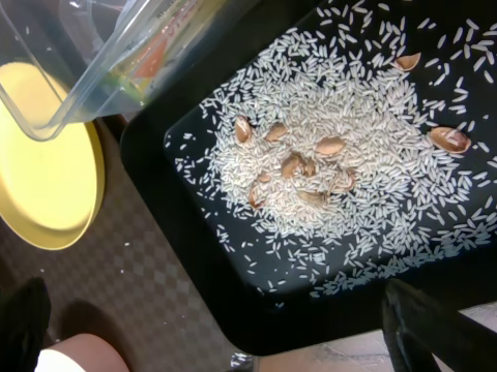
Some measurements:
Is the round glossy yellow plate located at (44, 176) close enough for the gripper's fingertips, given they can travel 10 centimeters at most?
a) Yes
b) No
=> b
Would the black tray located at (493, 273) be described as being to the right of the gripper?
a) Yes
b) No
=> a
So to get the black tray located at (493, 273) to the round glossy yellow plate located at (44, 176), are we moving it closer to the camera or farther from the camera?
a) closer
b) farther
=> b
in the photo, does the black tray located at (493, 273) have to go down or up to get to the round glossy yellow plate located at (44, 176)?
a) up
b) down
=> a
